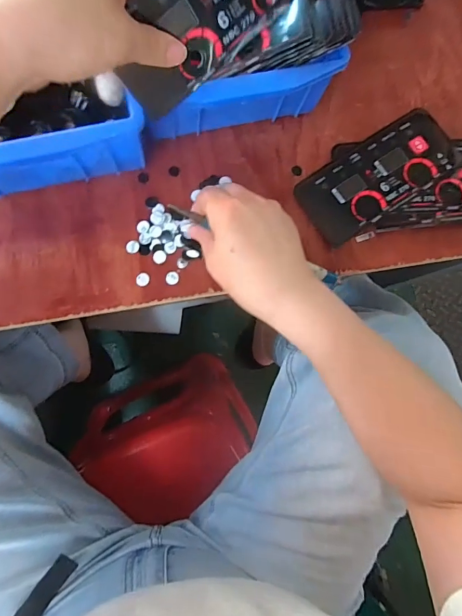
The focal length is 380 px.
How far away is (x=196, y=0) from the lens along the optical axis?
0.22 meters

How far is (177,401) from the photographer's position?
2.262 feet

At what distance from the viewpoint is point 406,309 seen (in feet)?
1.34

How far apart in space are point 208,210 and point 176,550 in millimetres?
336

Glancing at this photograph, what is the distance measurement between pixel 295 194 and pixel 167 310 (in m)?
0.48

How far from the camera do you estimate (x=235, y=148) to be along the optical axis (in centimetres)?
36.6

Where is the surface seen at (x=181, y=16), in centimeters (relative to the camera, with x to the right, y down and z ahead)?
(-3.1, -18.0, 22.2)

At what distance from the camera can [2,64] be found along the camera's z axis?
6.28 inches

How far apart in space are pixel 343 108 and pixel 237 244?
221 mm

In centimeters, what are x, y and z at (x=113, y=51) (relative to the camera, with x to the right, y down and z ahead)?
(-6.3, -13.6, 18.9)

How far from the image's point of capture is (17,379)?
0.49 m

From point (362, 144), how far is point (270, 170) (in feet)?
0.29

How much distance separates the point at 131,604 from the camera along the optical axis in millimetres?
245

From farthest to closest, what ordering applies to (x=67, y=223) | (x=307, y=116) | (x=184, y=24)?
(x=307, y=116)
(x=67, y=223)
(x=184, y=24)

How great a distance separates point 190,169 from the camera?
0.35m

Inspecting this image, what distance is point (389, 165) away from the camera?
1.179ft

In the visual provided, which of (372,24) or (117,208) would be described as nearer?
(117,208)

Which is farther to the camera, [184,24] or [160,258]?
[160,258]

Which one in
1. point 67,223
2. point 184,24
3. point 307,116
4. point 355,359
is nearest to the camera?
point 184,24

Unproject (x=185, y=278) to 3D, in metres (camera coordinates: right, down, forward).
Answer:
(-0.043, -0.029, 0.349)

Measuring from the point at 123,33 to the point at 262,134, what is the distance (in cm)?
20.2

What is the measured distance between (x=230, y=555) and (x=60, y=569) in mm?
168

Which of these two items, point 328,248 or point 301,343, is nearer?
point 301,343
